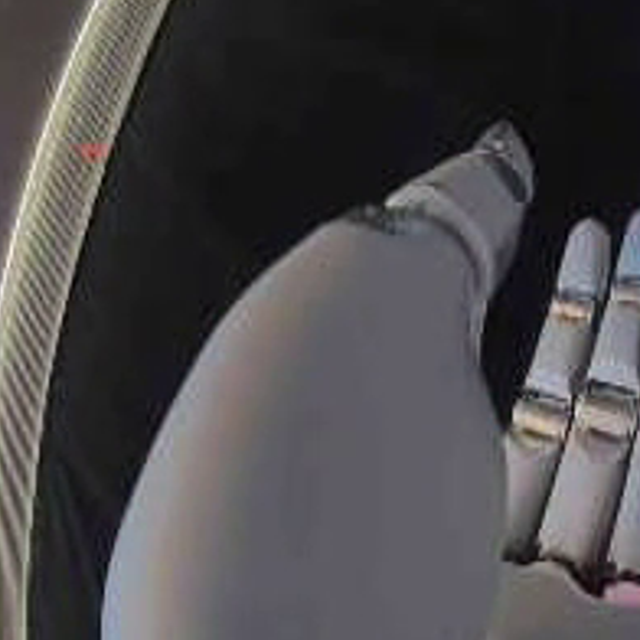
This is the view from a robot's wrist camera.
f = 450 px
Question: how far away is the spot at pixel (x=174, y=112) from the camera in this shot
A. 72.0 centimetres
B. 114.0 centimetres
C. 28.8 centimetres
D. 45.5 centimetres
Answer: B. 114.0 centimetres

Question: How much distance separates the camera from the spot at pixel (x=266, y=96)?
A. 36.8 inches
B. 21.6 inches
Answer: A. 36.8 inches

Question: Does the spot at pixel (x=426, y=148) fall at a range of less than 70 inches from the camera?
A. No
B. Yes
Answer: B. Yes

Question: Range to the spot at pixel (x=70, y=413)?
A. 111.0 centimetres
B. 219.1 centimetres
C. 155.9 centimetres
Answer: A. 111.0 centimetres

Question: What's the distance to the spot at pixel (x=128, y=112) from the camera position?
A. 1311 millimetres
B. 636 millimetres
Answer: A. 1311 millimetres

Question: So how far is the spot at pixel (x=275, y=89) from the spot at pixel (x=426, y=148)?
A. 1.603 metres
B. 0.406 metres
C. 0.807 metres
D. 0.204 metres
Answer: B. 0.406 metres

